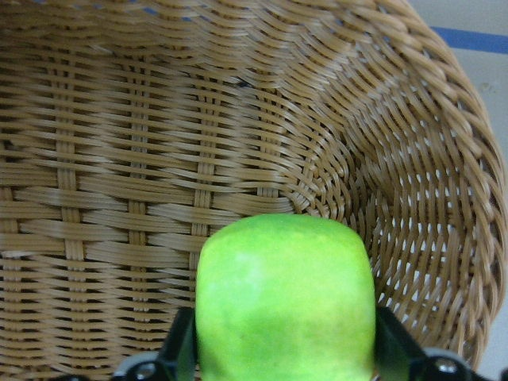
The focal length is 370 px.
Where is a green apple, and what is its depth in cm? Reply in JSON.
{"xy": [286, 302], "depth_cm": 13.1}
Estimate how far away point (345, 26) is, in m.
0.143
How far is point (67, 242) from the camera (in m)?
0.182
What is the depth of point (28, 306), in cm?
18.4
